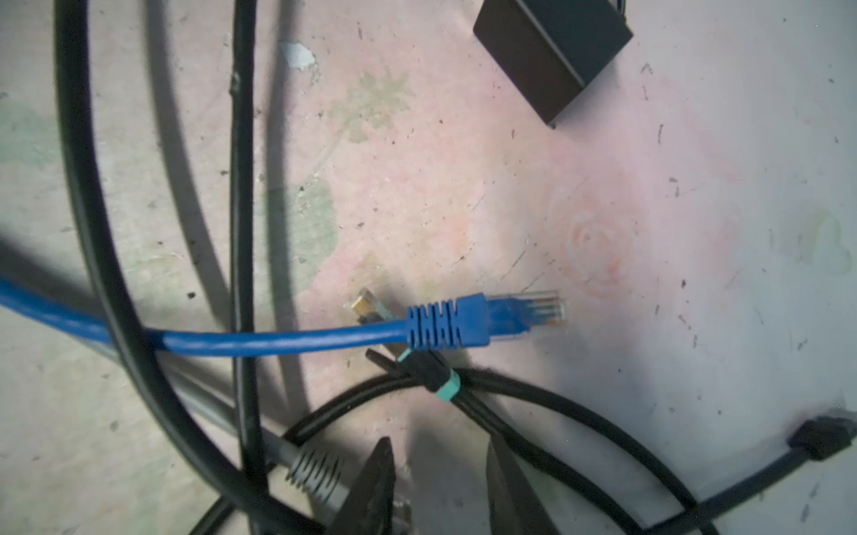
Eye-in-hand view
Q: Report the horizontal and vertical correction that brings the gripper in line with the grey plug located at (x=315, y=473). (in centimetres)
A: 3.6 left, 0.2 down
Q: What two moves in the plane perpendicular to the gripper's axis would put the TCP in line with the loose blue plug located at (x=487, y=319), in centimetres?
A: 1.5 right, 4.3 up
